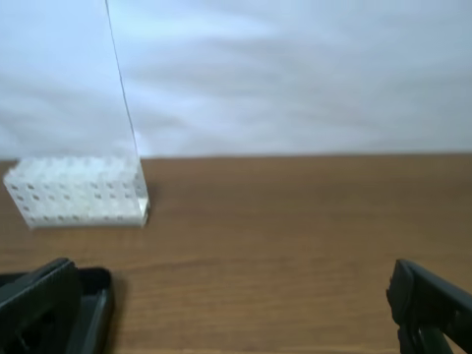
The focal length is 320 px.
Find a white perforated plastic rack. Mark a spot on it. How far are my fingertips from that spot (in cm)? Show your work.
Where the fingertips would meet: pixel (234, 279), depth ≈ 9.9 cm
White perforated plastic rack: pixel (70, 191), depth ≈ 45.0 cm
Forward = object depth - fingertip depth = 45.0 - 9.9 = 35.1 cm
Right of the fingertips ≈ -22.9 cm
Down from the fingertips ≈ -1.5 cm
Total distance = √(forward² + right² + down²) = √(35.1² + (-22.9)² + (-1.5)²) = 41.9 cm
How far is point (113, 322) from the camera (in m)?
0.358
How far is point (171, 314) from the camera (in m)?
0.364
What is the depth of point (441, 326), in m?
0.074
